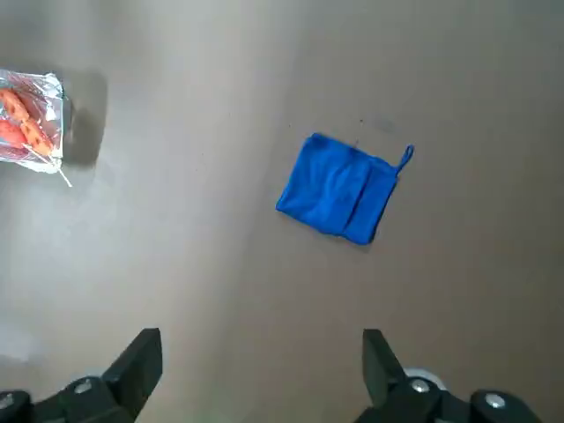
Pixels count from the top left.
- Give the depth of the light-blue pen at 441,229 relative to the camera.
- no light-blue pen in view
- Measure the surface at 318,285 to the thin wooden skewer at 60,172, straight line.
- 49.9 cm
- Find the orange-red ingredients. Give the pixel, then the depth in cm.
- 24,123, 55.7 cm
